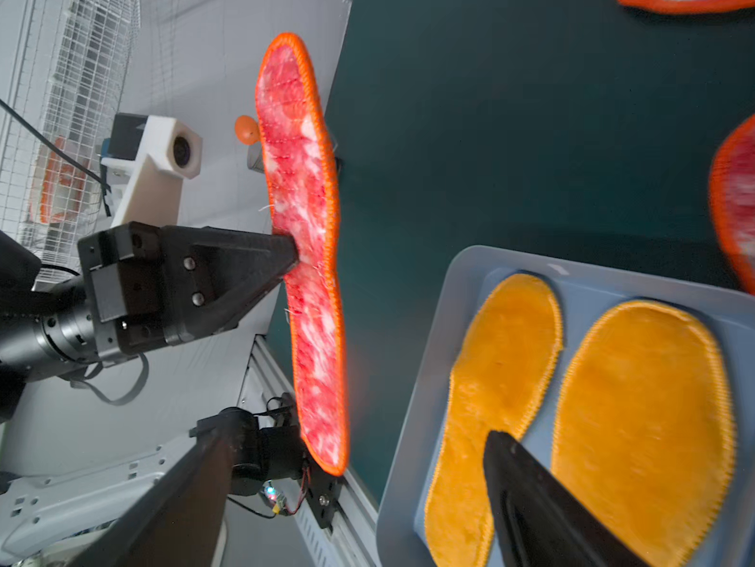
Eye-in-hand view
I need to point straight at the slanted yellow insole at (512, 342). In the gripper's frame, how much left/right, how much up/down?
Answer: right: 12.3cm, down: 6.6cm
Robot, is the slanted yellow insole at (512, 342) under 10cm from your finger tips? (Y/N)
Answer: N
